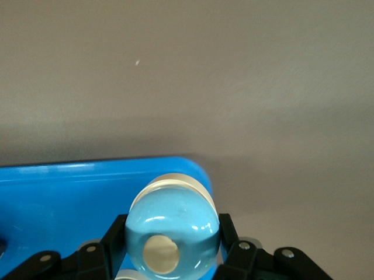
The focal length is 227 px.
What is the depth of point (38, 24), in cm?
24.1
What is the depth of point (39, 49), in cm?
24.3
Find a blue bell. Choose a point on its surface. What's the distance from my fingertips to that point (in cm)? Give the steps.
Where the fingertips would meet: pixel (173, 222), depth ≈ 16.4 cm
Blue bell: pixel (171, 236), depth ≈ 11.7 cm
Ahead = object depth - fingertip depth = 11.7 - 16.4 = -4.7 cm
Right of the fingertips ≈ 0.2 cm
Down from the fingertips ≈ -1.0 cm
Distance = √(ahead² + right² + down²) = √((-4.7)² + 0.2² + (-1.0)²) = 4.8 cm
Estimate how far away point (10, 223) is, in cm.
25.4
